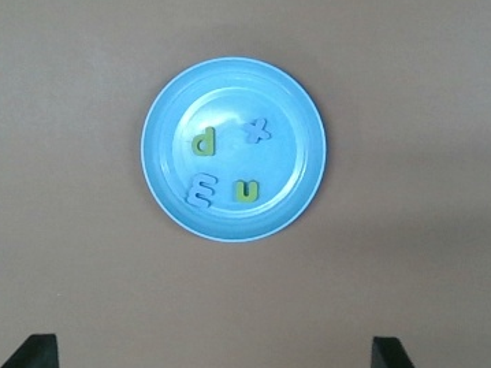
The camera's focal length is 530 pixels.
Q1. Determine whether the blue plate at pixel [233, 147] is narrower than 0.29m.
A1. Yep.

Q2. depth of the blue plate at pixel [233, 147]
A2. Approx. 0.593m.

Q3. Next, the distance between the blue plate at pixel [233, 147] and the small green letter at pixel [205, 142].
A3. Approx. 0.031m.

